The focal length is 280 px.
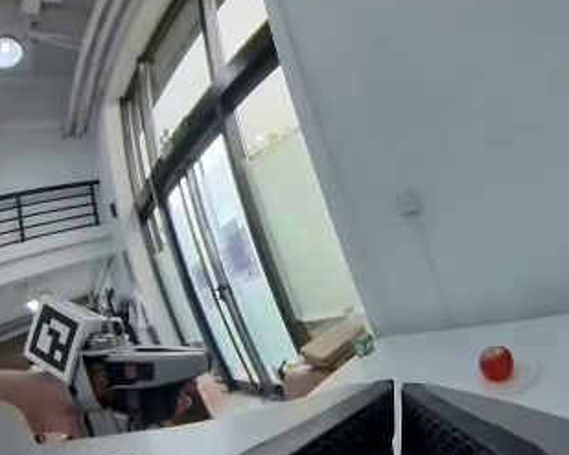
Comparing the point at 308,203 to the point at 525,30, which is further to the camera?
the point at 308,203

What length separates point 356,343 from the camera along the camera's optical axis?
0.808 meters

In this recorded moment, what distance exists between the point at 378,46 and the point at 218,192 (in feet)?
5.918

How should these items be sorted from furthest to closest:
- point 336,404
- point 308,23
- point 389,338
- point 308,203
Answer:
1. point 308,203
2. point 308,23
3. point 389,338
4. point 336,404

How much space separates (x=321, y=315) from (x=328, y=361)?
80.7cm

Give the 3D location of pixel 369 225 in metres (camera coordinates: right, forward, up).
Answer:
(0.331, 1.085, 0.009)

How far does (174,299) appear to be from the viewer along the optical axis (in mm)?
3684

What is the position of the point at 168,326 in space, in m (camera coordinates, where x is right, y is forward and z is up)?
(-1.585, 3.754, -1.257)

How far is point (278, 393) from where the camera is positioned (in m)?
2.312

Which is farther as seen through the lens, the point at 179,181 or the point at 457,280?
the point at 179,181

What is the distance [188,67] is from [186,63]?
76mm

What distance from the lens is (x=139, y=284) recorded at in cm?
374.6

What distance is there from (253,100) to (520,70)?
182.8 cm

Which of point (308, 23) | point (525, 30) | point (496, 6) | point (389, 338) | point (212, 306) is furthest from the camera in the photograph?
point (212, 306)

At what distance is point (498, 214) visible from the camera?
2.337 feet

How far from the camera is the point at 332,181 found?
118.3 cm

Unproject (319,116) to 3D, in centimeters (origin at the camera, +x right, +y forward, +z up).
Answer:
(13.1, 120.1, 48.3)

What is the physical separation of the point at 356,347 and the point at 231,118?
1973 mm

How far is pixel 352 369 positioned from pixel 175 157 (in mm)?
2650

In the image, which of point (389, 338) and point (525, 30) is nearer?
point (525, 30)

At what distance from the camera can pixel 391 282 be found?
1.047 m

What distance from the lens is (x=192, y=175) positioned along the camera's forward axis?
9.107ft

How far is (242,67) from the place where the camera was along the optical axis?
196.6cm
